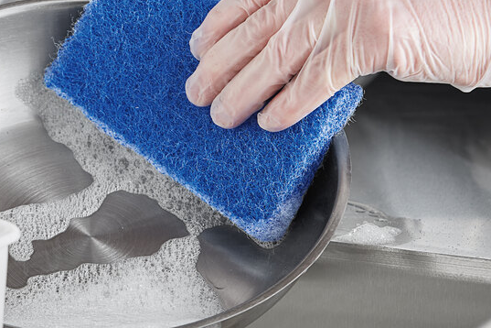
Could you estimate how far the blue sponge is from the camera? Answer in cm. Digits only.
59.2

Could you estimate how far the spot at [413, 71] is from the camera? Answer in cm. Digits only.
56.2

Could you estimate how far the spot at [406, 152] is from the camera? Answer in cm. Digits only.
71.7

